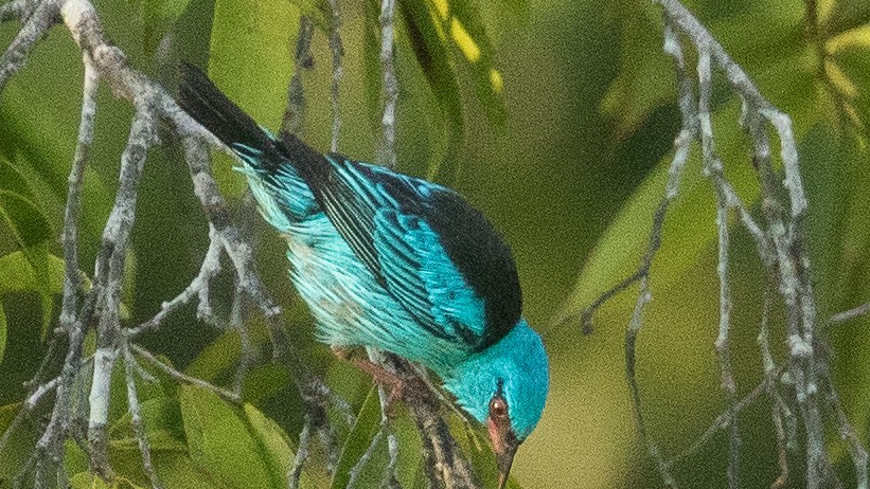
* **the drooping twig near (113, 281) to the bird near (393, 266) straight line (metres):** 0.107
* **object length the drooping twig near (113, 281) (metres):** 0.073
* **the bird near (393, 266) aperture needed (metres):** 0.050
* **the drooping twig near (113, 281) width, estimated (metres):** 0.005
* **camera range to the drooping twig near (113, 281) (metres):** 0.355
